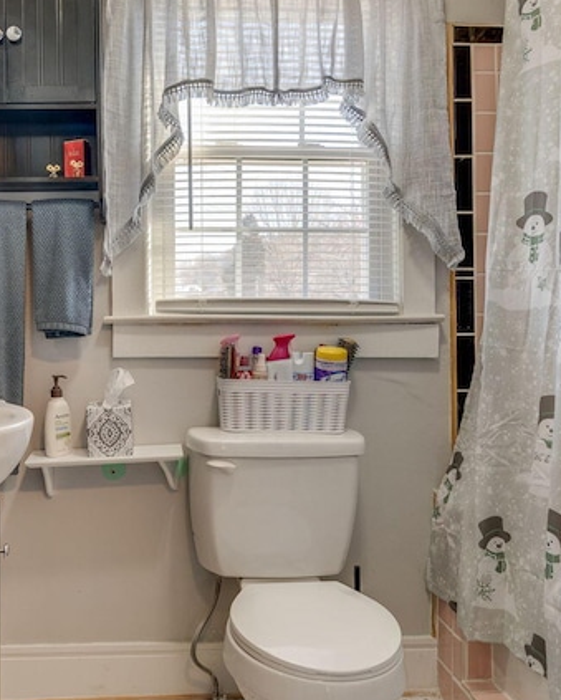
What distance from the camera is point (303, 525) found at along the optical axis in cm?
176

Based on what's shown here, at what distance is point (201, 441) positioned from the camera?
175 cm

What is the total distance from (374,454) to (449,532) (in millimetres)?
297

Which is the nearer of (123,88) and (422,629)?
(123,88)

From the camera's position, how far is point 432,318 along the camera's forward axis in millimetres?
2011

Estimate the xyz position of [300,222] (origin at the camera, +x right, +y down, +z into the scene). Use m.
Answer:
(0.05, -0.39, 1.94)

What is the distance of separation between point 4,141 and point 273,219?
2.73 feet

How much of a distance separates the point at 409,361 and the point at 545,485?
557mm

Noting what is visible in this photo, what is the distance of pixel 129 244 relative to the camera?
1806 mm

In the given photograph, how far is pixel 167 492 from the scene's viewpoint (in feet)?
6.25

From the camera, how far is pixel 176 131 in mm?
1737

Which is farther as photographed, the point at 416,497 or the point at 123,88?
the point at 416,497

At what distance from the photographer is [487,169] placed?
2.00 metres

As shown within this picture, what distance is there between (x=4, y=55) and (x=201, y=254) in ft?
2.56

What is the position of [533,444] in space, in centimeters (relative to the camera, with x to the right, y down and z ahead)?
(60, 23, 166)

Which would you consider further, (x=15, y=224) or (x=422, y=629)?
(x=422, y=629)

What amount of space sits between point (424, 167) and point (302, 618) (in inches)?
50.0

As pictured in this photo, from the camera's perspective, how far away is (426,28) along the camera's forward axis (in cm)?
189

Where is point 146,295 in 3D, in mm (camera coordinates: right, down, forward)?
(-407, -166, 1847)

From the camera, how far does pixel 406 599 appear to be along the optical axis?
6.77ft

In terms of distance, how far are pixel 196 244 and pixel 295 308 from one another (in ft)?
1.18
